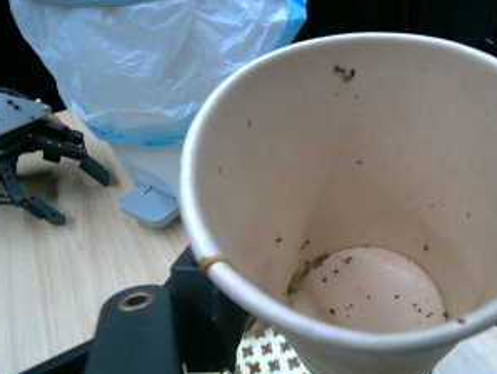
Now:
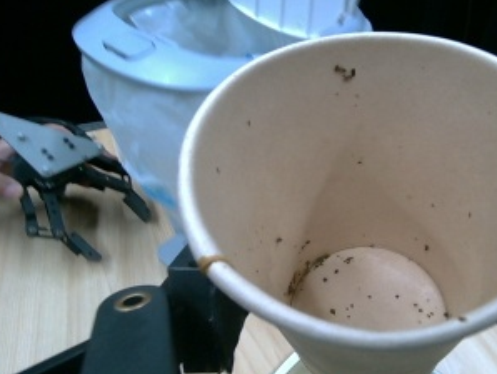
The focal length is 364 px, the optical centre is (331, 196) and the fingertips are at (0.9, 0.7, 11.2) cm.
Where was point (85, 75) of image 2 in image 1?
[14, 13]
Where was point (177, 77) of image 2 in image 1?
out of view
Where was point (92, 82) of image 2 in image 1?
[22, 19]
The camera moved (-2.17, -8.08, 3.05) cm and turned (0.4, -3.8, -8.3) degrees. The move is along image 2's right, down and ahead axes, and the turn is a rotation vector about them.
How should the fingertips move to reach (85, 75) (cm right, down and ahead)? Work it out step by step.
Match in image 1: (14, 13)
Lens distortion: small
Without the rotation = (14, 13) rotated by (-0.4, 3.8, 8.3) degrees = (82, -14)
Parallax in y = -14 − 75 = -89 px
Pixels from centre = -14 − 196 = -210 px
Depth = (focal length × move down − pixels from centre × move ahead) / parallax = (364 × (-8.08) − (-210) × 3.05) / (-89) = (-2941.12 − (-640.5)) / (-89) = -2300.62 / (-89) = 25.8 cm
Right of the camera ≈ -17.6 cm
Down from the camera ≈ -8.7 cm
From the fingertips = (right, down, depth) − fingertips = (-17.6, -8.7, 25.8) − (0.9, 0.7, 11.2) = (-18.5, -9.4, 14.6) cm
Between the fingers? no
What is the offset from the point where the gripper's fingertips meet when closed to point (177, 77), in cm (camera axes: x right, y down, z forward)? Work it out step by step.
Match in image 1: out of view, so can't triangulate
Estimated depth ≈ 21.5 cm
Right of the camera = (x − centre x) × depth / focal length = (177 − 331) × 21.5 / 364 = -9.1 cm
Down from the camera = (y − centre y) × depth / focal length = (77 − 196) × 21.5 / 364 = -7.0 cm
From the fingertips = (right, down, depth) − fingertips = (-9.1, -7.0, 21.5) − (0.9, 0.7, 11.2) = (-10.0, -7.7, 10.3) cm
Between the fingers? no
